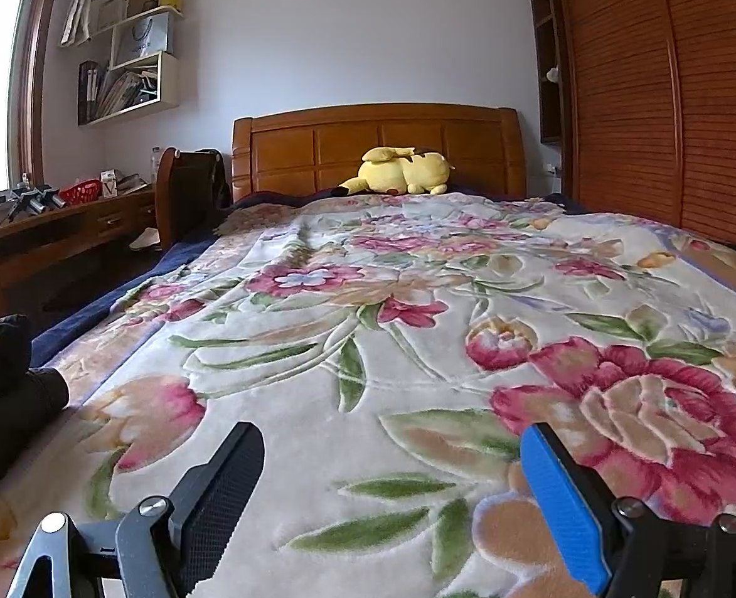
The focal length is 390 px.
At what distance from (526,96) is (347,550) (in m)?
2.097

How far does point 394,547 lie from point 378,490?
0.146 feet

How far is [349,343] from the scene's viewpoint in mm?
413

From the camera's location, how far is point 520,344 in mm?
380

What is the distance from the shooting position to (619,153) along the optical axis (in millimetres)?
1098

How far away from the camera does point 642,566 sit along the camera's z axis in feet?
0.150

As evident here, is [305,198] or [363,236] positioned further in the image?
[305,198]

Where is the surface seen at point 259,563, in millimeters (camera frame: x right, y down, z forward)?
(-60, 137, 164)

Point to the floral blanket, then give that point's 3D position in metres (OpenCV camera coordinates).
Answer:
(401, 315), at (0.041, 0.020, 0.476)

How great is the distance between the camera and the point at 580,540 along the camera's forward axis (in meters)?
0.065

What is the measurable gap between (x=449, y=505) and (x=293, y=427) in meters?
0.134

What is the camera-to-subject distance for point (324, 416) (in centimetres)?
29.3

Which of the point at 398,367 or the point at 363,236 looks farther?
the point at 363,236

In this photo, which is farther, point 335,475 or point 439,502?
point 335,475

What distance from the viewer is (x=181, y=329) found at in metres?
0.490

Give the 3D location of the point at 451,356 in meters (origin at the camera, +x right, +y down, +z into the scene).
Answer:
(0.082, 0.056, 0.371)

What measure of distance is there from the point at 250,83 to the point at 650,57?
1.713 m

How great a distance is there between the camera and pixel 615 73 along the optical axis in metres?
1.007
